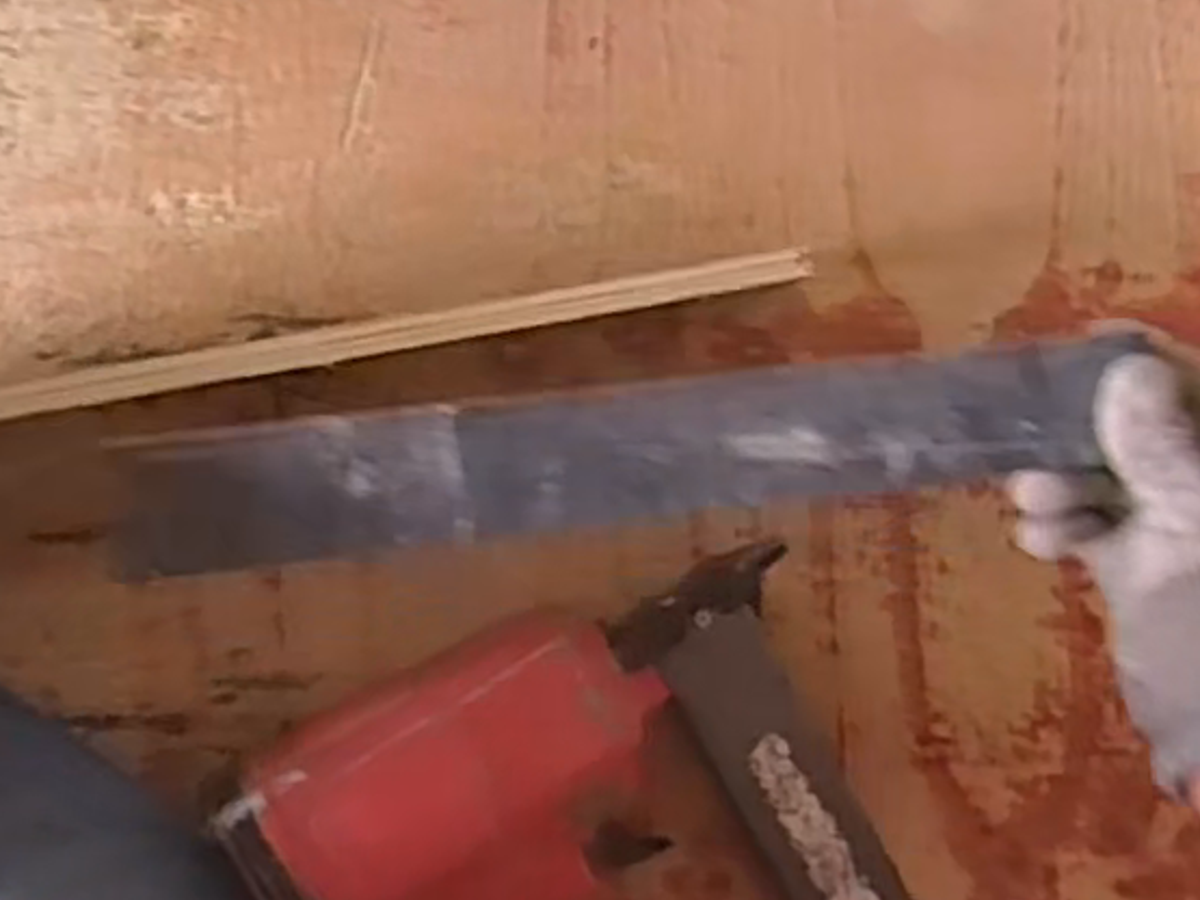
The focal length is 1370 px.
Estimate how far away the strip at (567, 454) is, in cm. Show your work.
Opposite edges: (110, 513), (1097, 395)
True span ≈ 34.7 cm
Span in pixels = √((1097 - 110)² + (513 - 395)²) = 994 px
Distance = focal length · true span / span in pixels = 1370 · 34.7 / 994 = 47.8 cm
